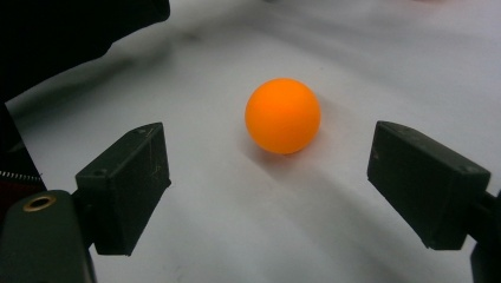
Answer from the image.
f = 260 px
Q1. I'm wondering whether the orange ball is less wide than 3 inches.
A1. yep

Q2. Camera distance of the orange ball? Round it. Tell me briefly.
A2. 5 inches.

